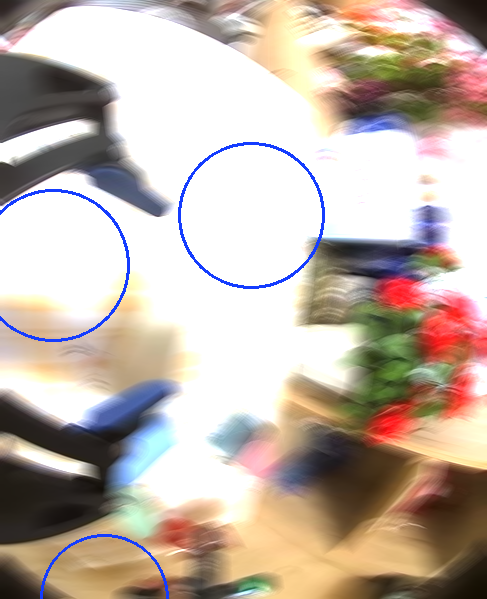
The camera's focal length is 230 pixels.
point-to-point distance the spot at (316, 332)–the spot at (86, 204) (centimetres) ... 46.3
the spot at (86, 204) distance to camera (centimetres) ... 18.5
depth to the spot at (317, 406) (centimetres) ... 40.4
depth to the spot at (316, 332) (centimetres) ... 47.0
